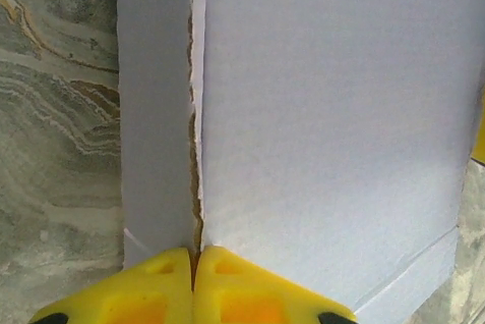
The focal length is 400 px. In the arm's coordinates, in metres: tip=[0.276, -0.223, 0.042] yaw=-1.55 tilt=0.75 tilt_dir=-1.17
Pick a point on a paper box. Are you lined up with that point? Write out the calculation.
Paper box: pixel (304, 69)
Spot straight below the gripper: (138, 239)
Gap right in the picture ≈ 0.034 m
Gap up in the picture ≈ 0.045 m
Picture right, in the arm's axes = (cos(yaw), sin(yaw)) = (cos(-1.55), sin(-1.55)) = (0.021, -1.000)
Picture up, in the arm's axes = (-sin(yaw), cos(yaw)) = (1.000, 0.021)
Move = gap right × picture right + gap up × picture up = 0.034 × (0.021, -1.000) + 0.045 × (1.000, 0.021) = (0.046, -0.033) m
Goal = tip + move = (0.276, -0.223) + (0.046, -0.033) = (0.322, -0.256) m
Length of the move = √(0.046² + (-0.033)²) = 0.057 m
Lined up (within 0.02 m)? 0.057 ≥ 0.02, so no
